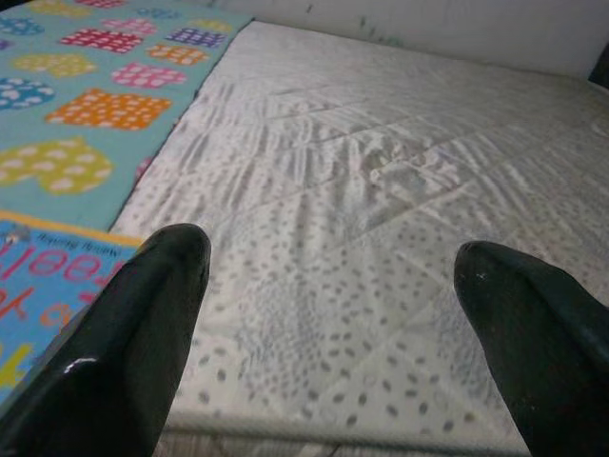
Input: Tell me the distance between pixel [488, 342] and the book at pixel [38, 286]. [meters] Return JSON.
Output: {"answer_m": 0.298}
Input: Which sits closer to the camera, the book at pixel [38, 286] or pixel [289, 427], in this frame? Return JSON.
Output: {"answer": "pixel [289, 427]"}
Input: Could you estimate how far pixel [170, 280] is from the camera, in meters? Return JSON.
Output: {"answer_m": 0.073}
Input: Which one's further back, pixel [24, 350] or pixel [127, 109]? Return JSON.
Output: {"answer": "pixel [127, 109]"}
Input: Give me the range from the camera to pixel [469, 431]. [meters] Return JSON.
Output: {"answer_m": 0.249}
